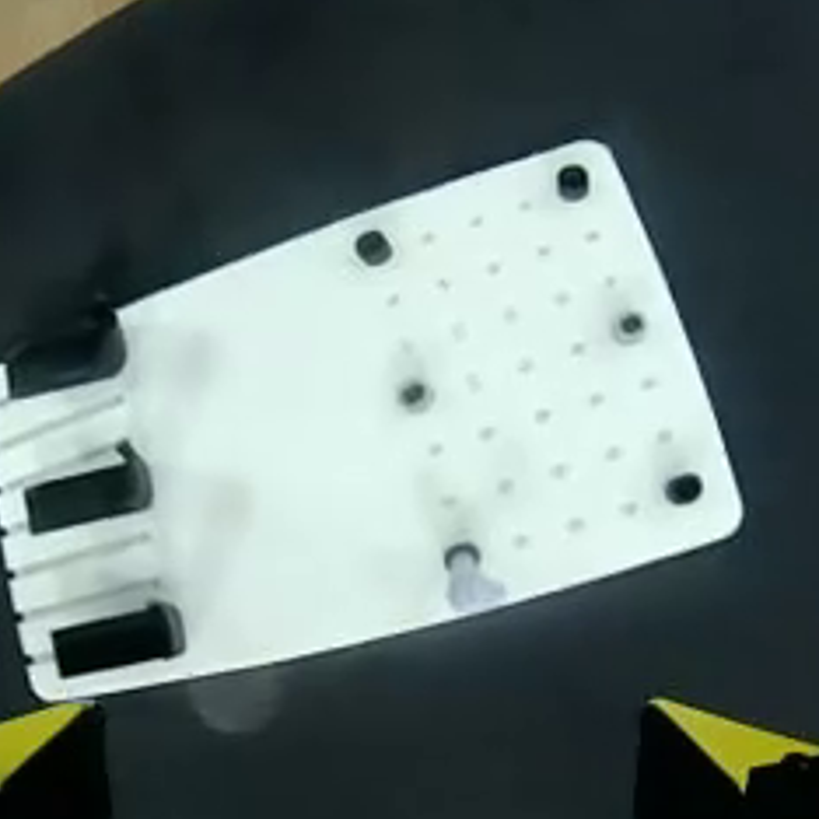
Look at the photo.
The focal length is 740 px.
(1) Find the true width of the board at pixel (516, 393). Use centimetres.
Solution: 15.8
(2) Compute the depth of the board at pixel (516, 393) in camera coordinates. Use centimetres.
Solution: 26.0
